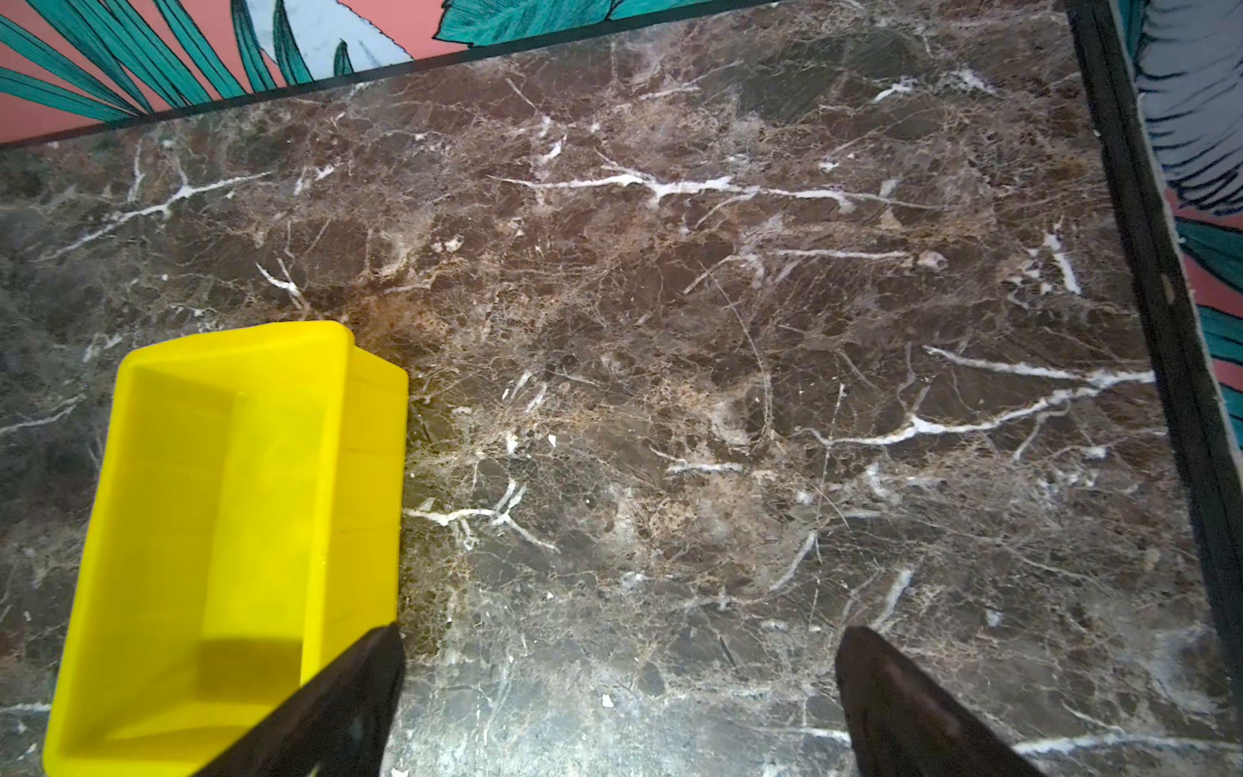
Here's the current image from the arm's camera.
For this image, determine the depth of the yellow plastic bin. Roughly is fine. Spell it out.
Thirty-two centimetres
